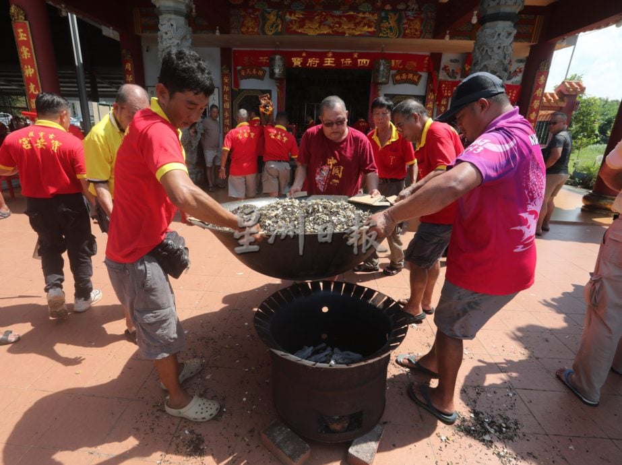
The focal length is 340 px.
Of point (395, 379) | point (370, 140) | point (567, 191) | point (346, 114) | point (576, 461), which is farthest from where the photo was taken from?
point (567, 191)

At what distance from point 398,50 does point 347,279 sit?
724cm

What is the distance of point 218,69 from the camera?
884cm

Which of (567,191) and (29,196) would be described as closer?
(29,196)

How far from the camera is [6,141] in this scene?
2.75 meters

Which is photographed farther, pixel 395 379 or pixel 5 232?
pixel 5 232

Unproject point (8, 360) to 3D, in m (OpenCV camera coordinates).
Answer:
(-2.23, 0.94, 2.49)

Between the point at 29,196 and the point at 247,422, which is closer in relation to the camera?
the point at 247,422

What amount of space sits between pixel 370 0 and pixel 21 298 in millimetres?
8531

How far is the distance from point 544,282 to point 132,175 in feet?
14.7

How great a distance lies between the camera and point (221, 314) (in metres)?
3.15

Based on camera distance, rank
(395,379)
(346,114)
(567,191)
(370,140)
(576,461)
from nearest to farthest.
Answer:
(576,461) < (395,379) < (346,114) < (370,140) < (567,191)

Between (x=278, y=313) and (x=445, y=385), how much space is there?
112 cm

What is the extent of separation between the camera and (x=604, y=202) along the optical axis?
291 inches

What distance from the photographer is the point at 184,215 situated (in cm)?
504

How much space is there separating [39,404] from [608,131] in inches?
1536

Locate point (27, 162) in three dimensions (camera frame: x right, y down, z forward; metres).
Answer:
(-2.31, -0.57, 2.75)

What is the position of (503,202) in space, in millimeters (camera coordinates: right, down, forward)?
(972, -152, 1707)

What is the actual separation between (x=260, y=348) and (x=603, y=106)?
6171 centimetres

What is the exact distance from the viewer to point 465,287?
1.90 m

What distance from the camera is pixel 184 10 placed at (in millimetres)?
5742

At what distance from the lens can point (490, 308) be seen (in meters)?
1.92

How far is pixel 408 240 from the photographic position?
5.27 meters
